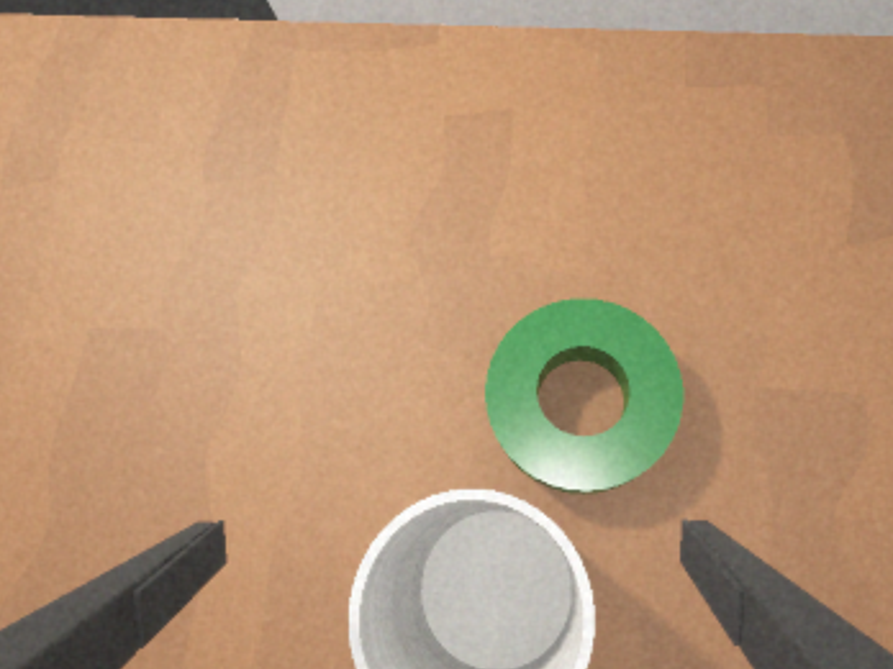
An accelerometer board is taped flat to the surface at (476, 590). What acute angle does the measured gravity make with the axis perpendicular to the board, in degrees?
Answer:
0
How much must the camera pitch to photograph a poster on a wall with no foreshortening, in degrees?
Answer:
69
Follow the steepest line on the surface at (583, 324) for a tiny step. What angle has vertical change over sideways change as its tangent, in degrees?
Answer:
0
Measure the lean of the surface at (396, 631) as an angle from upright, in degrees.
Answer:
1
